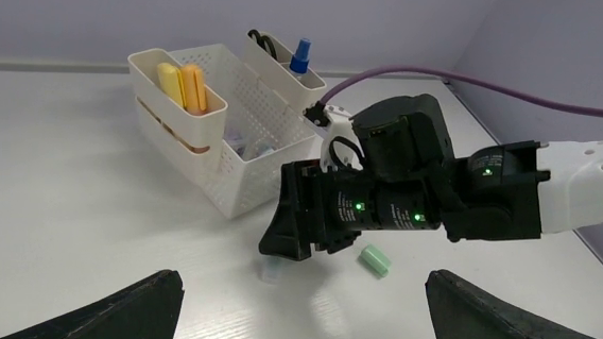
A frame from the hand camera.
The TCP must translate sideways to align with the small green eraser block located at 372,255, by 7 centimeters to the right.
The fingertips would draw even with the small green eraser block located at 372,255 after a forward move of 23 centimeters.
